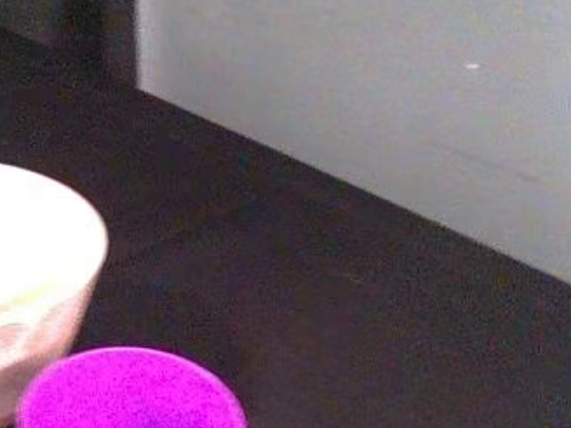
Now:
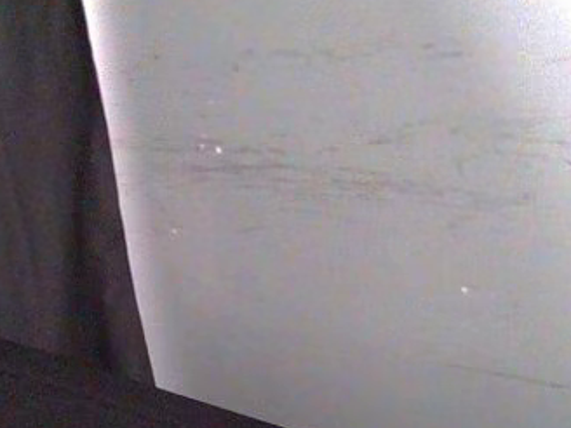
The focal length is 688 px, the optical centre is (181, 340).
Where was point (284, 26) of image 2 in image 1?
out of view
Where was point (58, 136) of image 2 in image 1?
out of view
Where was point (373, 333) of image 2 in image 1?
[370, 98]
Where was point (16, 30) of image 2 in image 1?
out of view
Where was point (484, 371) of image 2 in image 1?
[466, 154]
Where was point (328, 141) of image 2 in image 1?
out of view
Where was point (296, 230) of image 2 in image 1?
out of view
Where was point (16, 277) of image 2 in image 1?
out of view
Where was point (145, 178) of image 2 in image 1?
out of view
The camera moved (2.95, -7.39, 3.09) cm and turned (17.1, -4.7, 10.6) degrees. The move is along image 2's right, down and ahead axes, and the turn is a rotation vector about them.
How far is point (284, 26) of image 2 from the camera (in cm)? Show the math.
Match in image 1: out of view, so can't triangulate
Depth ~ 76.0 cm
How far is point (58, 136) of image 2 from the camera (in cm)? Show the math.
Match in image 1: out of view, so can't triangulate
Depth ~ 90.0 cm
